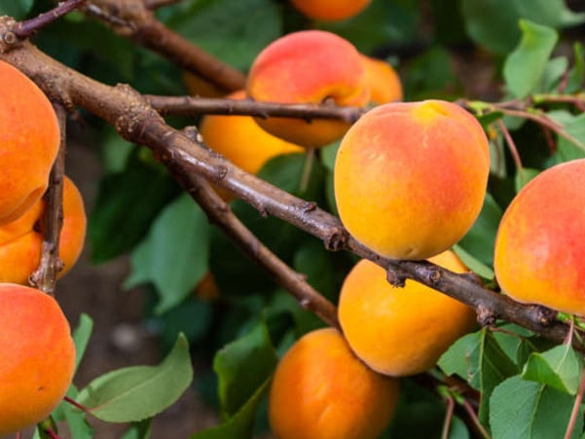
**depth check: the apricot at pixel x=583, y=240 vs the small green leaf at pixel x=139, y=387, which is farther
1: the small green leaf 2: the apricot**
1

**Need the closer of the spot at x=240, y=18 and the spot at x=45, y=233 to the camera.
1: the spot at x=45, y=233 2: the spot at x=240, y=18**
1

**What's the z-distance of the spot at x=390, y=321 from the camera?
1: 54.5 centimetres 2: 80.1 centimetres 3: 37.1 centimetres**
3

